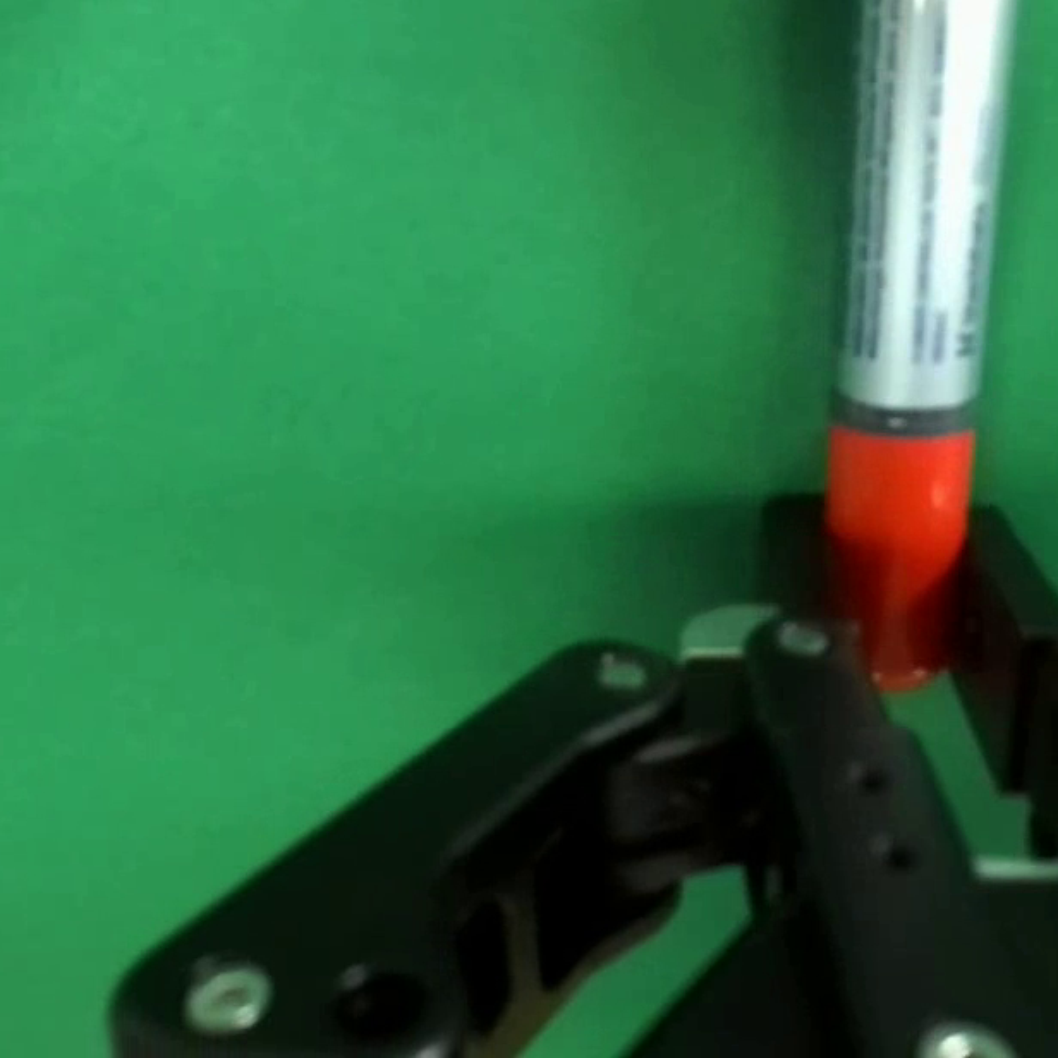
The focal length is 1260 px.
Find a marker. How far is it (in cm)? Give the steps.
Location: (923, 141)
Endpoints: (848, 245), (990, 257)
Apparent size = sqrt((990 - 848)^2 + (257 - 245)^2) = 143 px
True size ≈ 1.6 cm
Distance = focal length * true size / apparent size = 1260 * 1.6 / 143 = 14.1 cm
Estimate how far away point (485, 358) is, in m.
0.157
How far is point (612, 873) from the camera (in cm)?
12.2
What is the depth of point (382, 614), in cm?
16.9
